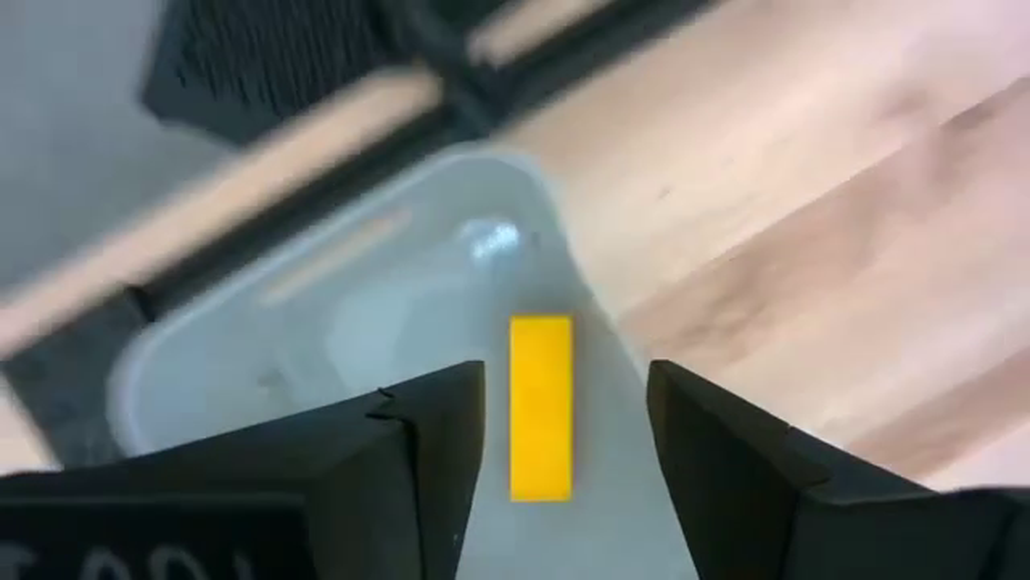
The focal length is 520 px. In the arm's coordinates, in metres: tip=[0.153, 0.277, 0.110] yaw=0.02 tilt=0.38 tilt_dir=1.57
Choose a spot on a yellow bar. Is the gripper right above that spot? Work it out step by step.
Yellow bar: at (541, 401)
Going straight down, the gripper lands at: (546, 349)
Gap right in the picture ≈ -0.001 m
Gap up in the picture ≈ -0.020 m
Picture right, in the arm's axes = (cos(yaw), sin(yaw)) = (cos(0.02), sin(0.02)) = (1.000, 0.020)
Picture up, in the arm's axes = (-sin(yaw), cos(yaw)) = (-0.020, 1.000)
Move = gap right × picture right + gap up × picture up = -0.001 × (1.000, 0.020) + (-0.020) × (-0.020, 1.000) = (-0.001, -0.020) m
New position = tip + move = (0.153, 0.277) + (-0.001, -0.020) = (0.152, 0.257) m
Distance to move = √((-0.001)² + (-0.020)²) = 0.02002 m
Lined up (within 0.02 m)? 0.02002 ≥ 0.02, so no
